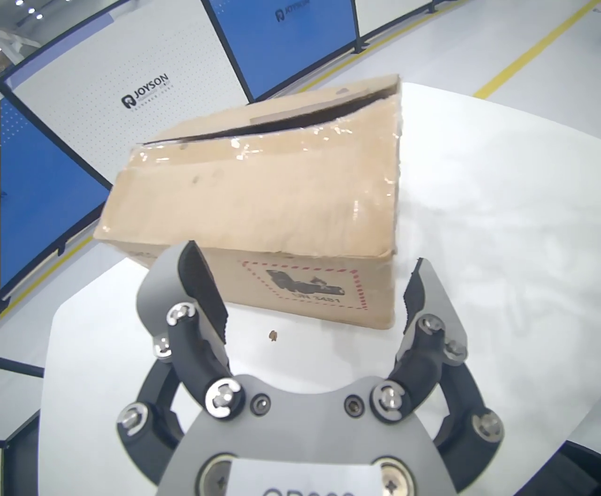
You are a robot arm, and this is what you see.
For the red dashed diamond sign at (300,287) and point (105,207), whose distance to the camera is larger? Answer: Point (105,207).
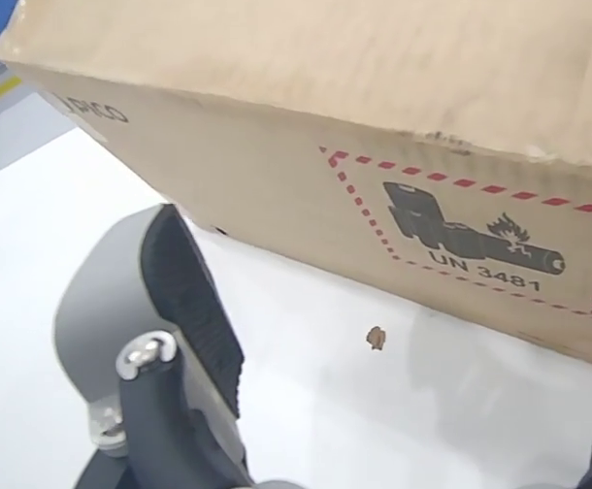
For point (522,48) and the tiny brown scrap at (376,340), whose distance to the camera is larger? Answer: The tiny brown scrap at (376,340).
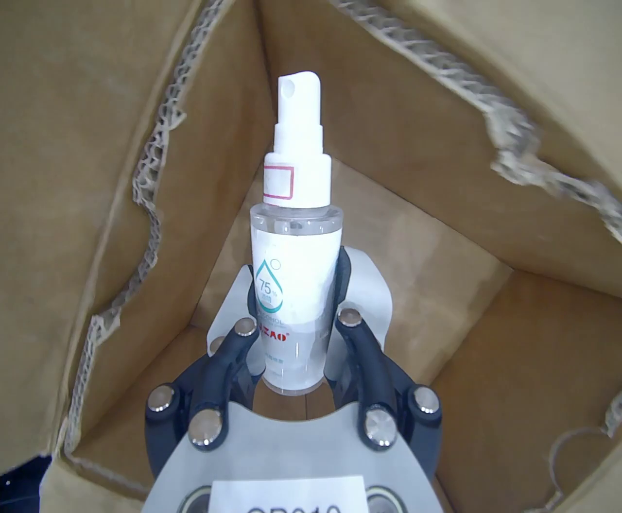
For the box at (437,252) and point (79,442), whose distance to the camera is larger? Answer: The box at (437,252).
